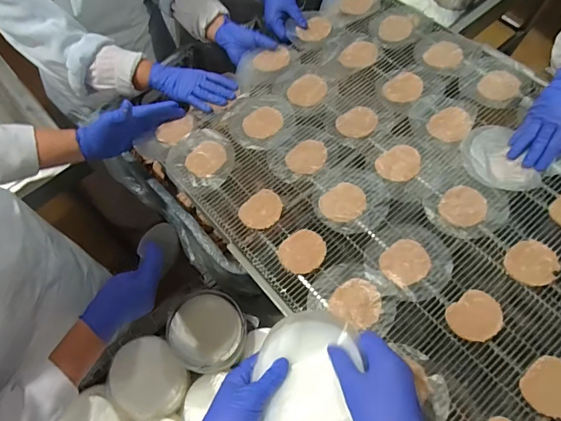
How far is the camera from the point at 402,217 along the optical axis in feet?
2.12

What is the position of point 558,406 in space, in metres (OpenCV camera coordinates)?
(0.338, 0.238, 0.511)

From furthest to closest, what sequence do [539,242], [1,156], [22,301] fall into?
[1,156] > [539,242] > [22,301]

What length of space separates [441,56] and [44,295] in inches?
31.53

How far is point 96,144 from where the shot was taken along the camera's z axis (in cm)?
74.8

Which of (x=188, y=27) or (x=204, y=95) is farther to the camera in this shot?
(x=188, y=27)

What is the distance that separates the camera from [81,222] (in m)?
0.97

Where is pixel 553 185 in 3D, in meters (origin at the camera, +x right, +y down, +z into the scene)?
(0.426, -0.039, 0.656)

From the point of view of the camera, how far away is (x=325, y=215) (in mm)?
649

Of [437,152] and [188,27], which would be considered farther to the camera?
[188,27]

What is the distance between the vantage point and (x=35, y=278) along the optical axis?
559 mm

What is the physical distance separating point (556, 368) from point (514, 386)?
0.179 ft

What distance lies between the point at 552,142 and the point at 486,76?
0.18m

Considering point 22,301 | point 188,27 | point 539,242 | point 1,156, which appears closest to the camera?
point 22,301

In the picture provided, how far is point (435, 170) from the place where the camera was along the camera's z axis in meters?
0.68

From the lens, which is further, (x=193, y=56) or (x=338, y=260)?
(x=193, y=56)

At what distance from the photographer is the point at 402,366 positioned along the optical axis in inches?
16.93

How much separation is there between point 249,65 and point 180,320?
20.76 inches

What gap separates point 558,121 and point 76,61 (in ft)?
2.72

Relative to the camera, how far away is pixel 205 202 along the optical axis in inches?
26.75

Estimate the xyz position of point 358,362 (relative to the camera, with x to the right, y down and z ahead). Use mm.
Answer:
(82, 160, 434)

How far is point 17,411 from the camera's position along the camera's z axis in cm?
49.7

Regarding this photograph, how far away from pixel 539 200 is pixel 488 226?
96 millimetres
